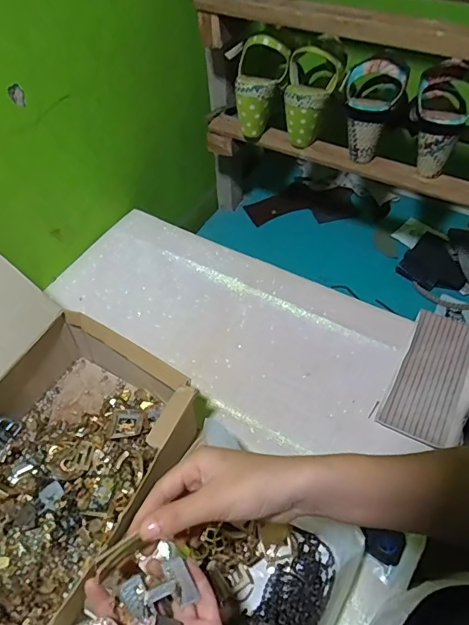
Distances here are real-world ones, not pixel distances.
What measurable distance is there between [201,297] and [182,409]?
0.807ft

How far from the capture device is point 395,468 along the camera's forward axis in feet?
1.14

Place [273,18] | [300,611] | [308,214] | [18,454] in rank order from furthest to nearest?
[308,214] → [273,18] → [18,454] → [300,611]

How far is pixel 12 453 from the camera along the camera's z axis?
55.3 cm

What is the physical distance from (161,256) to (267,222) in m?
0.31

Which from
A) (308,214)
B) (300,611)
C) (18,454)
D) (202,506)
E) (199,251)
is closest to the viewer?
(202,506)

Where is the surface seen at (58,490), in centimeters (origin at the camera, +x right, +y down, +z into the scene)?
(-18.9, 19.1, 50.6)

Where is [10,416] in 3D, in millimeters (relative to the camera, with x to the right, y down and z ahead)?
(-270, 125, 567)

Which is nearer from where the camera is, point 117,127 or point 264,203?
point 117,127

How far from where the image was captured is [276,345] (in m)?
0.65

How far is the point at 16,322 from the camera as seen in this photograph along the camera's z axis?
52.8cm

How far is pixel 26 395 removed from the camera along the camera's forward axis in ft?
1.90

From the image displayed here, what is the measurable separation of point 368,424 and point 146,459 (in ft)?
0.88

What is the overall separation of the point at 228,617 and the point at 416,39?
0.66 metres

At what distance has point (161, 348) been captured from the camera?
65.6 cm

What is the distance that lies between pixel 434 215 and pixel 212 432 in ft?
2.36

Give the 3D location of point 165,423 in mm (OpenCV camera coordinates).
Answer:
(-70, 113, 481)

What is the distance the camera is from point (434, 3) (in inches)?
24.79

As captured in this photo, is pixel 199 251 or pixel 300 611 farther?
pixel 199 251

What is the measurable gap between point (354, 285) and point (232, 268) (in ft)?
0.90

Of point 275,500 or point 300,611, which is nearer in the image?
point 275,500

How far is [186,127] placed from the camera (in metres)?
0.92

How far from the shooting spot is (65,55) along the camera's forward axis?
1.951ft
